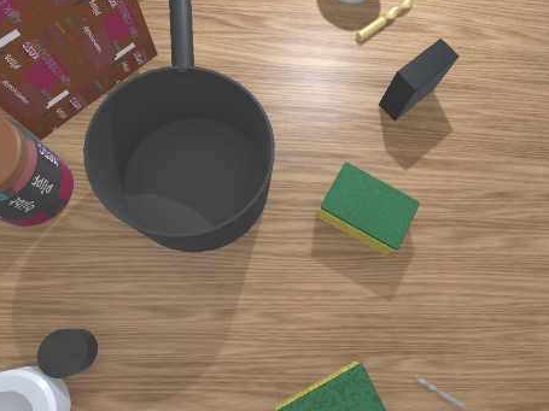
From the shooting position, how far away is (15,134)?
354 millimetres

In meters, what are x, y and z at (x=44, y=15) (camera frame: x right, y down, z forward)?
(-0.199, -0.165, 0.356)

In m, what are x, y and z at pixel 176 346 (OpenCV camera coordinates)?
(-0.100, 0.146, 0.401)

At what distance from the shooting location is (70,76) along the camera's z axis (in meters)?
0.424

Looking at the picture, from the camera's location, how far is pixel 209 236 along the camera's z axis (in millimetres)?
360

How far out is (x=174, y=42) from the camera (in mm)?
390

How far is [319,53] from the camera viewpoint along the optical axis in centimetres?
51.1

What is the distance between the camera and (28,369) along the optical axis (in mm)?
370

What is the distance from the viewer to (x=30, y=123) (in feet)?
1.413

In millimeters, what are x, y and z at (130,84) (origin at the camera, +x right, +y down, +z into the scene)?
(-135, -114, 382)

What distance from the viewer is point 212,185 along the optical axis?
44.9 centimetres

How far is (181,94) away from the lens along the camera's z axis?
1.395 feet

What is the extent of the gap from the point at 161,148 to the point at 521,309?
45.8cm
